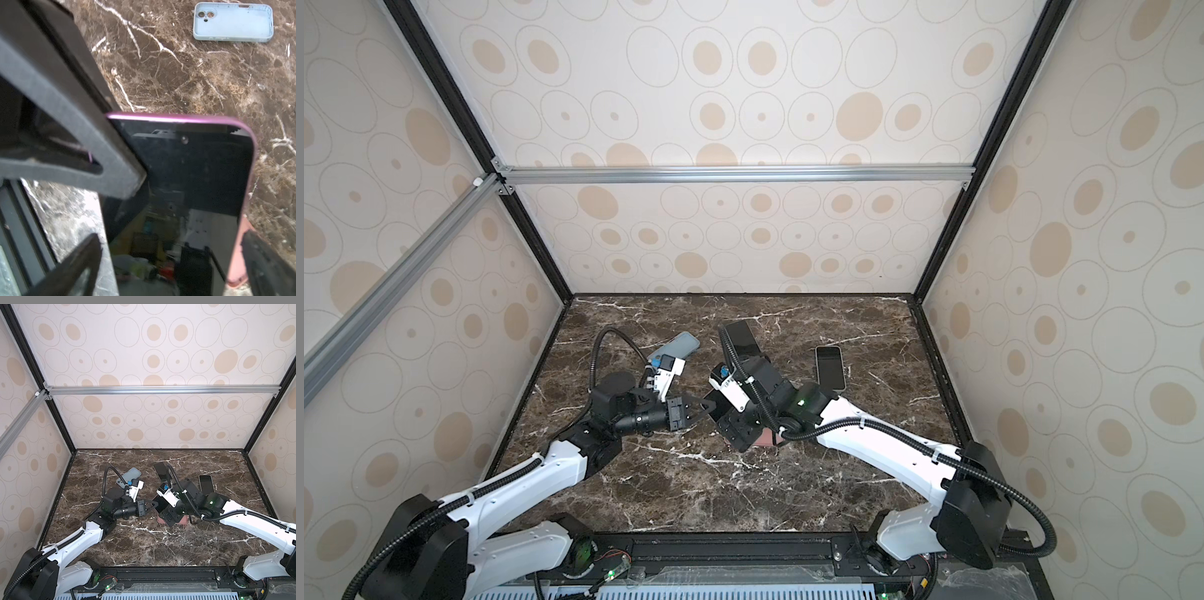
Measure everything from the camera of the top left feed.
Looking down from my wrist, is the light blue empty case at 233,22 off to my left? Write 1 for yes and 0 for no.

0

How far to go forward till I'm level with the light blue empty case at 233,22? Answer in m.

About 0.327 m along the axis.

